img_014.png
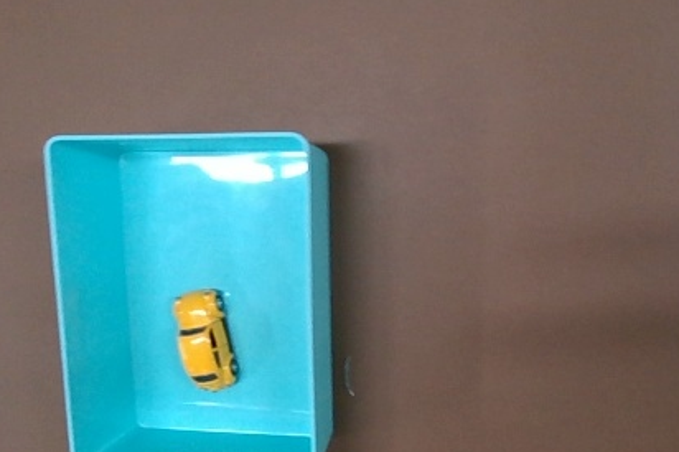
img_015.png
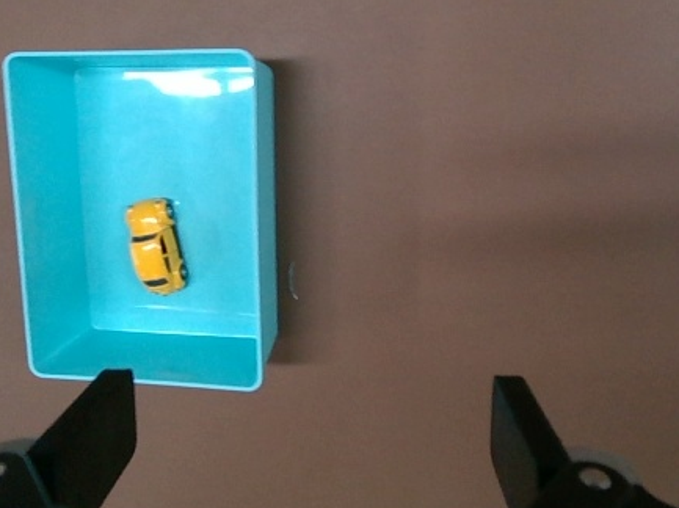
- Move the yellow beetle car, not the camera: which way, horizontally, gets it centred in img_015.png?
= right
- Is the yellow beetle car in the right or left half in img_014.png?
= left
